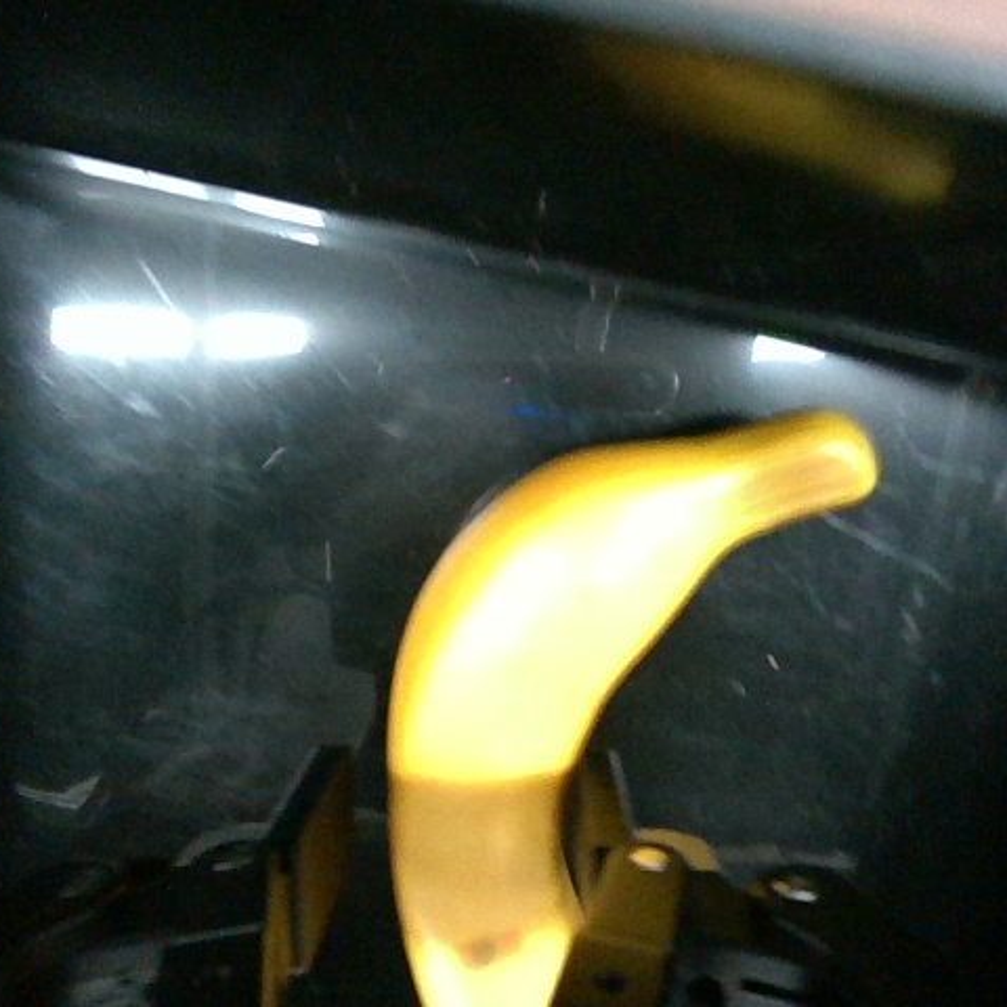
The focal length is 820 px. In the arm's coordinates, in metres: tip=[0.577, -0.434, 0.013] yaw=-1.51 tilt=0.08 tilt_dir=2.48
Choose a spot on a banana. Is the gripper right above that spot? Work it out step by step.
Banana: at (569, 586)
Spot straight below the gripper: (461, 819)
Error right in the picture: about 0.022 m
Error up in the picture: about 0.053 m
Picture right, in the arm's axes = (cos(yaw), sin(yaw)) = (cos(-1.51), sin(-1.51)) = (0.061, -0.998)
Picture up, in the arm's axes = (-sin(yaw), cos(yaw)) = (0.998, 0.061)
Move = error right * picture right + error up * picture up = 0.022 * (0.061, -0.998) + 0.053 * (0.998, 0.061) = (0.054, -0.019) m
Goal = tip + move = (0.577, -0.434) + (0.054, -0.019) = (0.631, -0.453) m
Length of the move = sqrt(0.054^2 + (-0.019)^2) = 0.057 m
Lined up (within 0.02 m)? 0.057 >= 0.02, so no
